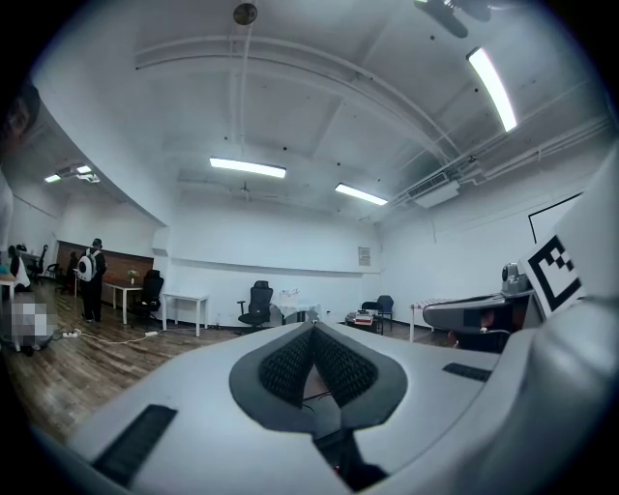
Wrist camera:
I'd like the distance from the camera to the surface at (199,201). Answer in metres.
about 3.19 m

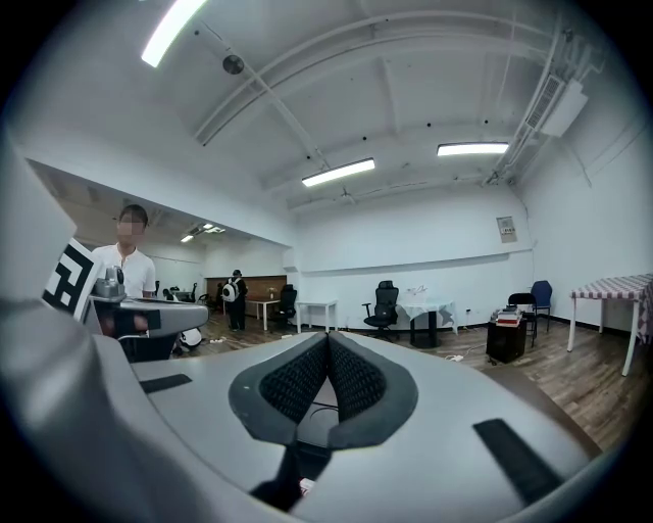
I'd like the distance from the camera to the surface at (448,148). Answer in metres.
about 1.68 m

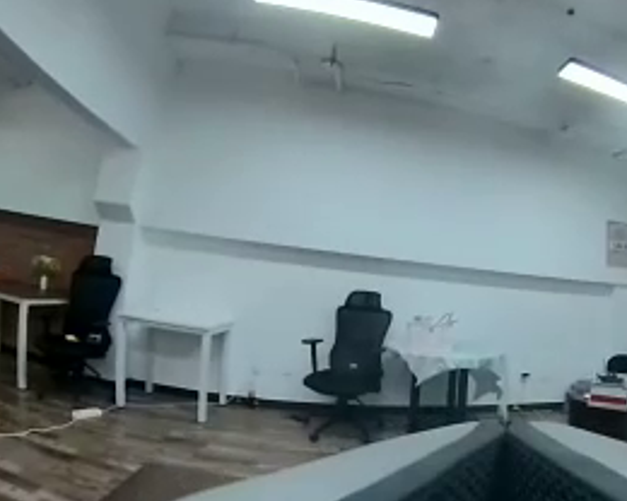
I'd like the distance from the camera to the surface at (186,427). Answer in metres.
about 3.15 m

